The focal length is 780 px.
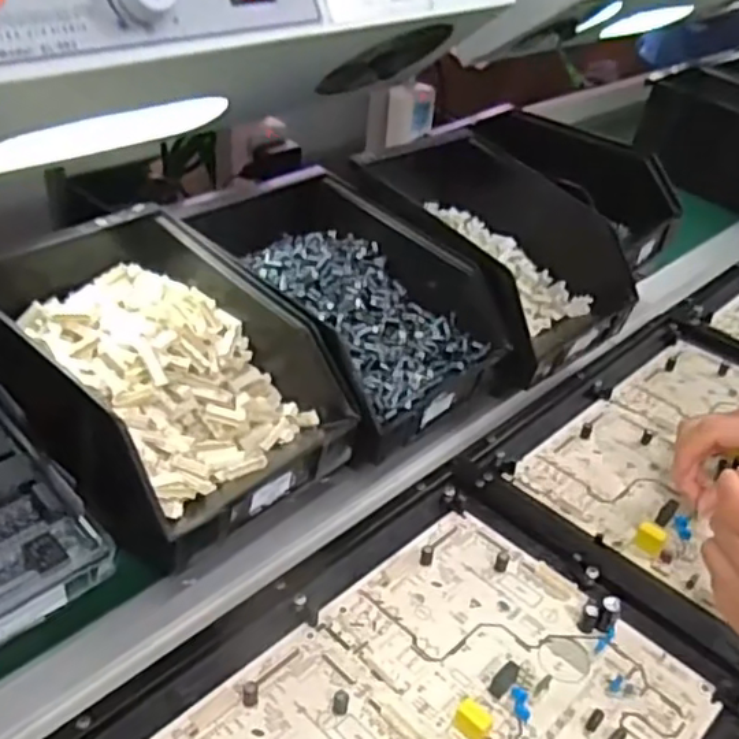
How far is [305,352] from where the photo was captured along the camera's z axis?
0.52 m

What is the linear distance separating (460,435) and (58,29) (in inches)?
15.30

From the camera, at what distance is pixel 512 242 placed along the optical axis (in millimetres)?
728

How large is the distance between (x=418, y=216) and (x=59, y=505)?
0.36 meters

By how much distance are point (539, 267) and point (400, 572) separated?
339 millimetres

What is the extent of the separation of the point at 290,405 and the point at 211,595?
0.14 meters

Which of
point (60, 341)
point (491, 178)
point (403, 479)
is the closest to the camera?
point (60, 341)

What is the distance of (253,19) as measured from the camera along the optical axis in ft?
1.51

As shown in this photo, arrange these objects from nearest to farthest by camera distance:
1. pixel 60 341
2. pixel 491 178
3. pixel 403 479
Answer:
pixel 60 341 → pixel 403 479 → pixel 491 178

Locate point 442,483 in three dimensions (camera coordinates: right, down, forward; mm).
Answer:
(53, 82, 562)

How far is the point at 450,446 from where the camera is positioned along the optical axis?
60.1 cm

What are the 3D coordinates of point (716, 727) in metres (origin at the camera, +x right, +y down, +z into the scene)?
(0.192, 0.198, 0.431)

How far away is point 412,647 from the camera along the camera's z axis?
460 mm

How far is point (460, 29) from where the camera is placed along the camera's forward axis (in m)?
0.62

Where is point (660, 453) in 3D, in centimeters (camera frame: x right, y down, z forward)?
(22.9, 6.6, 61.4)

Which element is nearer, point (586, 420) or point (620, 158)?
point (586, 420)

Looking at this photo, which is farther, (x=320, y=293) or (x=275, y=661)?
(x=320, y=293)

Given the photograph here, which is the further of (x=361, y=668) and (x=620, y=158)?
(x=620, y=158)

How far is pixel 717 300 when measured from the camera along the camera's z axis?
2.675 ft

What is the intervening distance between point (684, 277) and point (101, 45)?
0.67 meters

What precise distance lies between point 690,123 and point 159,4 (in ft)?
2.65

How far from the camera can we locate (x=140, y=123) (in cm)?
51.7

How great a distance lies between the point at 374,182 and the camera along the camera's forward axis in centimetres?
63.6
